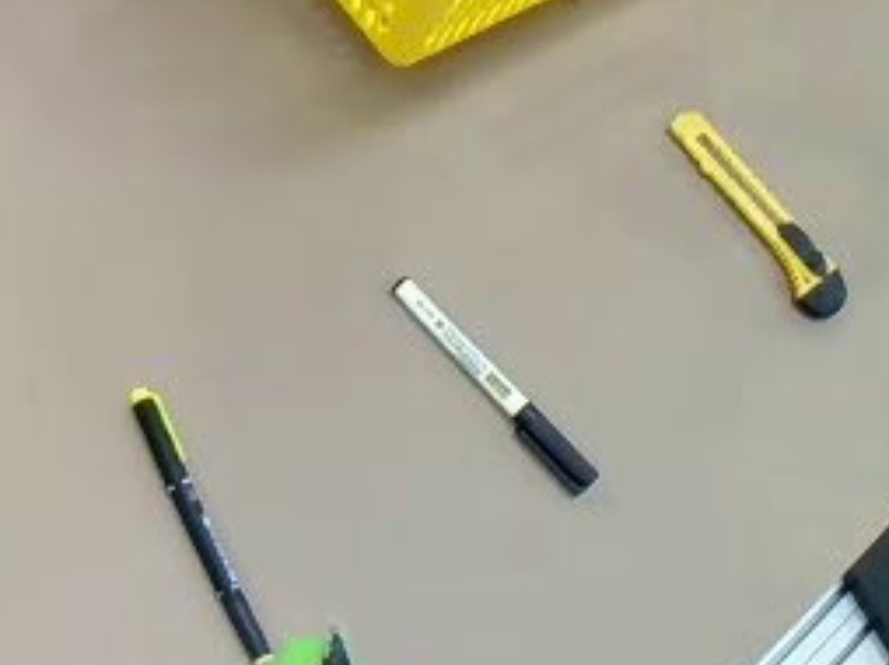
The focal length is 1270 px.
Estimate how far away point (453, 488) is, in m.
0.585
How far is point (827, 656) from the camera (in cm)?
78.5
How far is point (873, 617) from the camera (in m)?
0.803
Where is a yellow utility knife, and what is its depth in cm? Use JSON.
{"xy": [820, 292], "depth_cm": 71.2}
